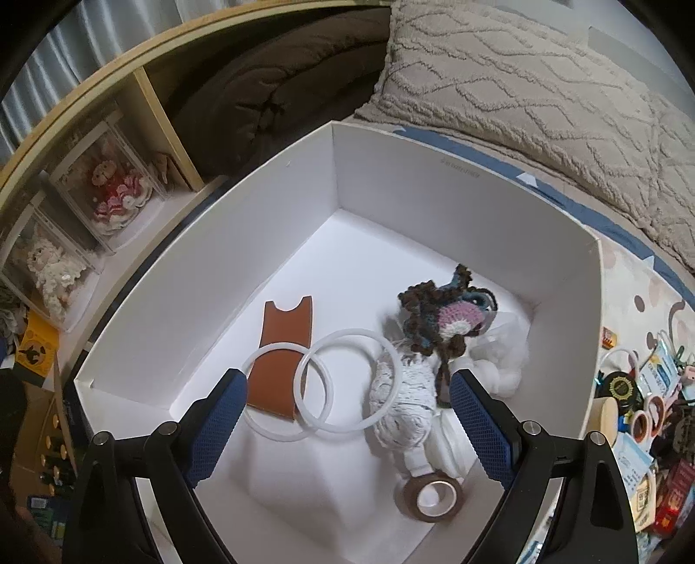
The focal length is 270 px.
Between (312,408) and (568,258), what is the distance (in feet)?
0.814

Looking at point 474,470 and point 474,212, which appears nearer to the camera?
point 474,470

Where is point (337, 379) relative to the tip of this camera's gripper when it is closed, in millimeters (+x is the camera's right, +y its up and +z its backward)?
(-11, -30, -84)

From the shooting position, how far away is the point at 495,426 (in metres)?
0.068

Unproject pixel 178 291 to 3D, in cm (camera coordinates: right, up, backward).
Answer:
(-12.4, 0.5, -16.6)

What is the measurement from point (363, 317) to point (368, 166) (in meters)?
0.143

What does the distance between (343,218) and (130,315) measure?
0.240 m

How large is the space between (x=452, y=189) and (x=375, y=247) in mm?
105

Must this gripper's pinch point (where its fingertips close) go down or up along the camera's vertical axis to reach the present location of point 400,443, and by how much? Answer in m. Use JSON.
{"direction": "down", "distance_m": 0.058}

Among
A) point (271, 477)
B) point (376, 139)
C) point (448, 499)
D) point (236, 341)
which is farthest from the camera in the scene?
point (236, 341)

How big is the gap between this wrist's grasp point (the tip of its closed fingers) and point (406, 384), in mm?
59

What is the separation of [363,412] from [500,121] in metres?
0.513

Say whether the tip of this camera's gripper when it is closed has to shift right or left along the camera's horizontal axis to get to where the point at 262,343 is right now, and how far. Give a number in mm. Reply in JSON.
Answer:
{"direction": "left", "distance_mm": 78}

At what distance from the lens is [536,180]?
0.311 metres

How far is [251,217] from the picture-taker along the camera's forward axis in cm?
19.8

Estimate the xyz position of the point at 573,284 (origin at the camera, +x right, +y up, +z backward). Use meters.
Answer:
(0.184, 0.012, -0.164)

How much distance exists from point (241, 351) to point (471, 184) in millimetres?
245

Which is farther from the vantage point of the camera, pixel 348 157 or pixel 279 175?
pixel 348 157

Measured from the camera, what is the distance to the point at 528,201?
16.4 centimetres

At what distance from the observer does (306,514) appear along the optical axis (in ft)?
0.527

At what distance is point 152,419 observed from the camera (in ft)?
0.533

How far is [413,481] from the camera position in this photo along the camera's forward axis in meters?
0.159

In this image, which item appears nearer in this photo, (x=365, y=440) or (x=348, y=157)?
(x=365, y=440)

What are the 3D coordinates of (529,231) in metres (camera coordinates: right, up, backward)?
(0.149, 0.056, -0.181)

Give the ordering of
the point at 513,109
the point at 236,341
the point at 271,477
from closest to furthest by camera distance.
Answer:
the point at 271,477
the point at 236,341
the point at 513,109

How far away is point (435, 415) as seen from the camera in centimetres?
16.4

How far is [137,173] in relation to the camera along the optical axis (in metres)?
0.319
